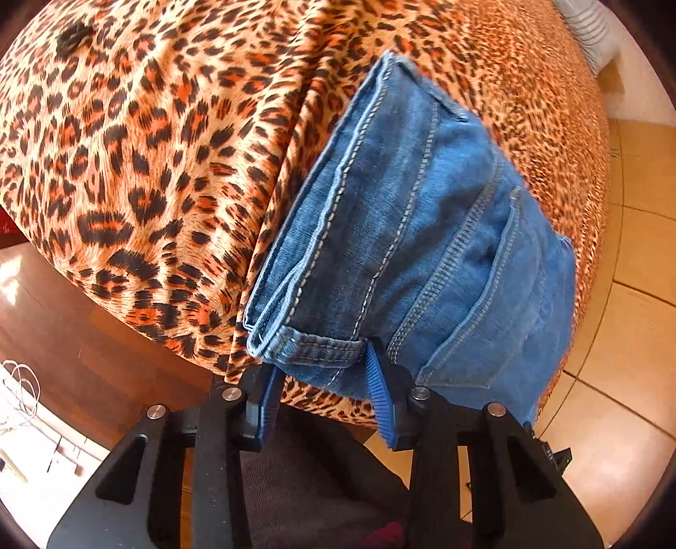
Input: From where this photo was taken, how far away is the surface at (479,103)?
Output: 14.9cm
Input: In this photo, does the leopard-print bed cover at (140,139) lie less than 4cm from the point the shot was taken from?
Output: no
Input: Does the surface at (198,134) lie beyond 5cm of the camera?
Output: yes
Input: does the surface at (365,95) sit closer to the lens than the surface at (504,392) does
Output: yes
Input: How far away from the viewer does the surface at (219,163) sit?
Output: 11.3cm
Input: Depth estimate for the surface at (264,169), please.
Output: 11.5cm
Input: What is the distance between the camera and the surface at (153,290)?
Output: 11.8cm
